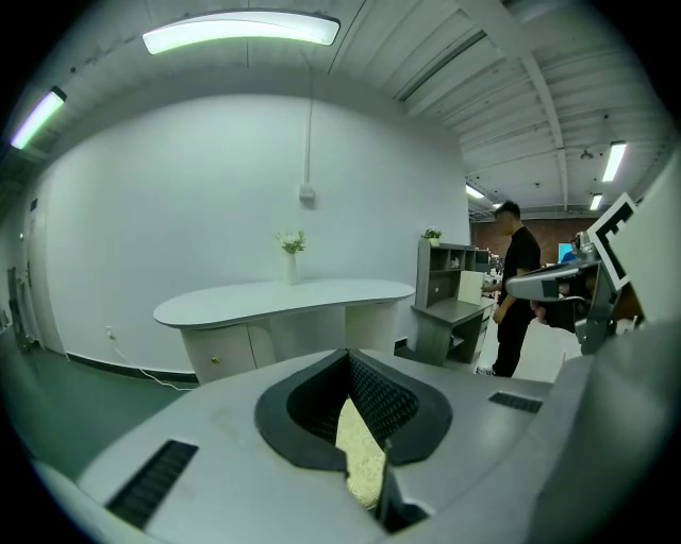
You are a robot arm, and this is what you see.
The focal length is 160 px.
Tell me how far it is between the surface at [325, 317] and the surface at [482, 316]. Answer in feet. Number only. 4.9
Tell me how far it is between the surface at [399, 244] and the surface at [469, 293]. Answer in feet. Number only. 3.0
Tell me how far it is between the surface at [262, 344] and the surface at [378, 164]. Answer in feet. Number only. 4.4
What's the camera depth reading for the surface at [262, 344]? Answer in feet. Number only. 1.9
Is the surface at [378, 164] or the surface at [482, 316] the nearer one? surface at [378, 164]
